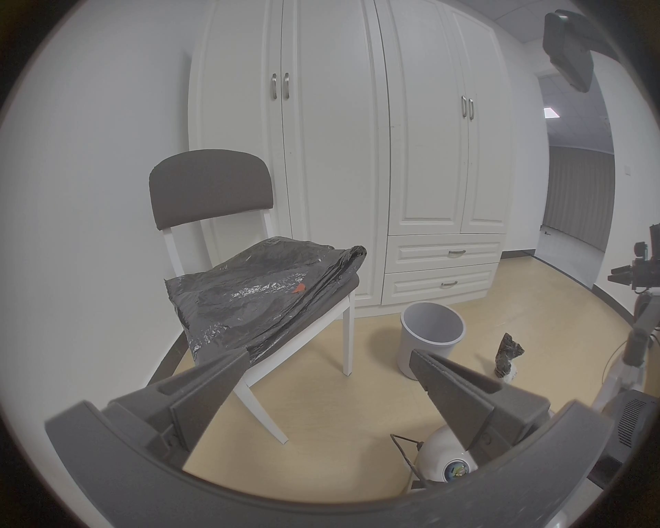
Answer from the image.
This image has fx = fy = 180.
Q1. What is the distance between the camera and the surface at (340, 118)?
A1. Depth: 53.6 centimetres.

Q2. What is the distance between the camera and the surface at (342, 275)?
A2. Depth: 36.0 centimetres.

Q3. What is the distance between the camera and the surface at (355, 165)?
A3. Depth: 61.2 centimetres.

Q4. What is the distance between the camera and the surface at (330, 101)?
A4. Depth: 50.5 centimetres.

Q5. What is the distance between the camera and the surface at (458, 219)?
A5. Depth: 72.3 centimetres.

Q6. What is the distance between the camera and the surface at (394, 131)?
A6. Depth: 56.1 centimetres.

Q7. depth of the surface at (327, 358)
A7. 69.8 centimetres from the camera.

